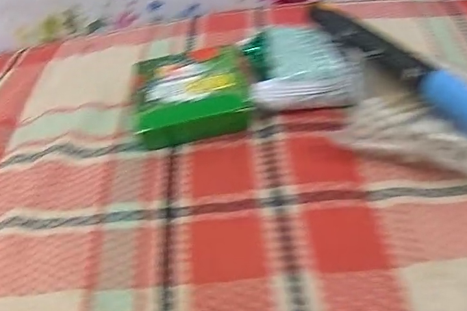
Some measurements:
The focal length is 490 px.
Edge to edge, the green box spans 59mm.
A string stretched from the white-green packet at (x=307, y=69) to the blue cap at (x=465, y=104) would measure 80mm.
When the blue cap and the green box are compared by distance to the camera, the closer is the blue cap.
